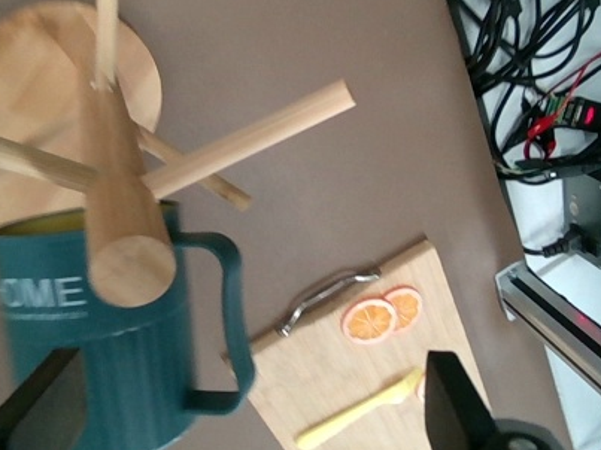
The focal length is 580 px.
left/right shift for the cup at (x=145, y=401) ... left 0.045 meters
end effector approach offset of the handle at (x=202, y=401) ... 0.074 meters
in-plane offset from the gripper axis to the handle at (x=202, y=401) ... left 0.027 meters and down 0.043 meters
